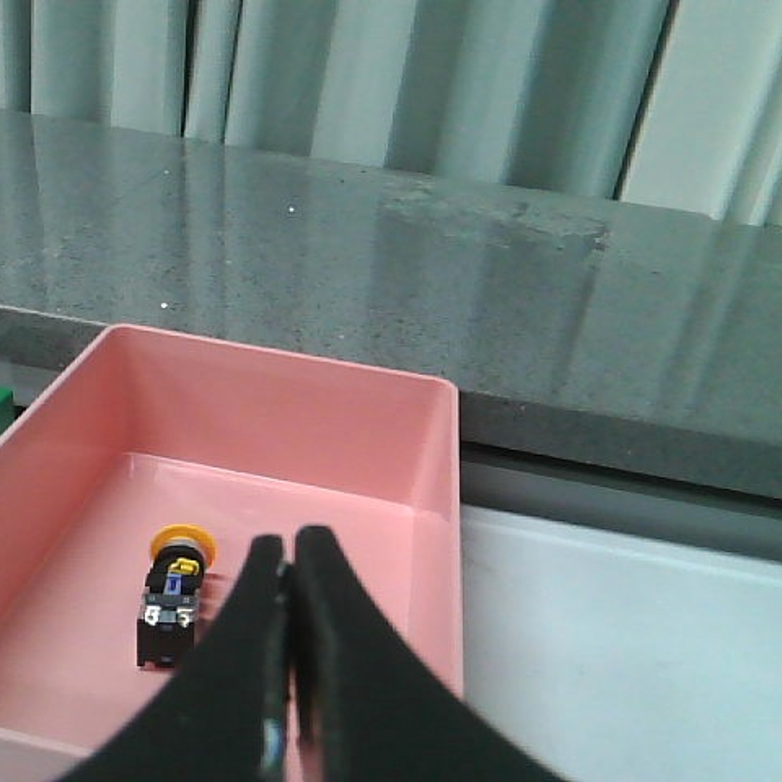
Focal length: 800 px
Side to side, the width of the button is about 30 mm.
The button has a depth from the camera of 421 mm.
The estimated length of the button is 81 mm.
